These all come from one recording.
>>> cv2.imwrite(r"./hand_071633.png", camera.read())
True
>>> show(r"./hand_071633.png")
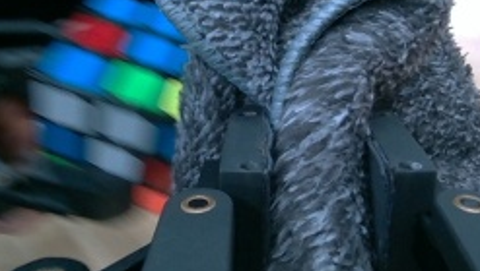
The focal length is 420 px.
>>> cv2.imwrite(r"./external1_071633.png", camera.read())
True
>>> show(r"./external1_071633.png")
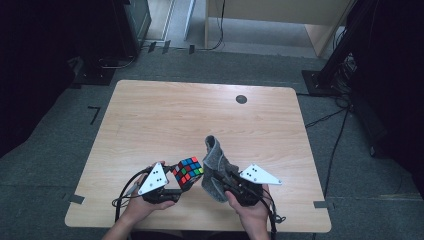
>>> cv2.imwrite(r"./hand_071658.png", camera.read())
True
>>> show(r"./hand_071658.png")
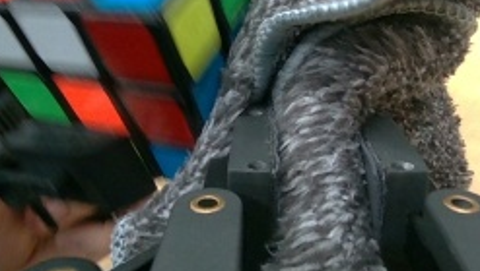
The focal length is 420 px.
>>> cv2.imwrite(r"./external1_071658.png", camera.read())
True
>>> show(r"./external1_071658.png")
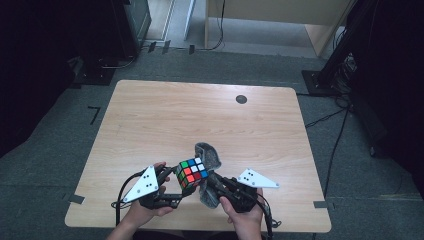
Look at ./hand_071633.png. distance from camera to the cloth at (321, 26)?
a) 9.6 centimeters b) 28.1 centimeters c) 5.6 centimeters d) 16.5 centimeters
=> a) 9.6 centimeters
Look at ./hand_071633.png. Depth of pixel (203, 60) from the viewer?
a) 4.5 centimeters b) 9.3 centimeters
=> b) 9.3 centimeters
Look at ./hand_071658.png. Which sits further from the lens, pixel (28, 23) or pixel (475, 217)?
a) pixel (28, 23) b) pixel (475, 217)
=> a) pixel (28, 23)
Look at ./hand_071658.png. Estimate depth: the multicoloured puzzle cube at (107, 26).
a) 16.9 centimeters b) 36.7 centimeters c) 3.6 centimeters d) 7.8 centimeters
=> d) 7.8 centimeters
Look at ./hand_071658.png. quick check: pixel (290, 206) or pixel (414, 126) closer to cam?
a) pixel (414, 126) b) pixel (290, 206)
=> b) pixel (290, 206)
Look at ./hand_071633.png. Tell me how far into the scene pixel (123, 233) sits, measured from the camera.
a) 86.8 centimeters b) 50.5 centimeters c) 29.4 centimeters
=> c) 29.4 centimeters
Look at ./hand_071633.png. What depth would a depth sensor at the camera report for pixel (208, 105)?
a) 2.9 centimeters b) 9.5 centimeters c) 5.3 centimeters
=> b) 9.5 centimeters
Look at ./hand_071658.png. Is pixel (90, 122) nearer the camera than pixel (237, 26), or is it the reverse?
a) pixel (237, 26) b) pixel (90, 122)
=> a) pixel (237, 26)
